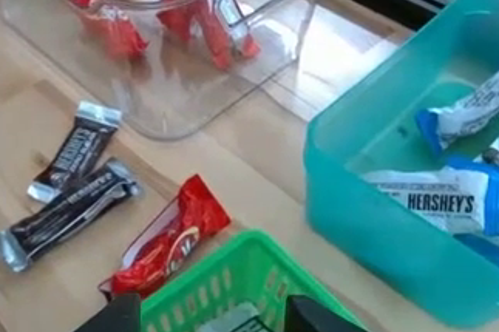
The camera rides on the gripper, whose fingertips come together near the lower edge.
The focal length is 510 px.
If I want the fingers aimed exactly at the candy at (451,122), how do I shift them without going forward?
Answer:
Right by 14.9 centimeters; up by 1.6 centimeters.
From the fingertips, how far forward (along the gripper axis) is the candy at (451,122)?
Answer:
20.2 centimeters.
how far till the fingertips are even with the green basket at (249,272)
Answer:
12.0 centimeters.
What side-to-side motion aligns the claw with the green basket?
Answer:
Right by 2.3 centimeters.
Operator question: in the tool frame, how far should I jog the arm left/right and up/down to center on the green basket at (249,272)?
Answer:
Right by 2.3 centimeters; down by 4.3 centimeters.
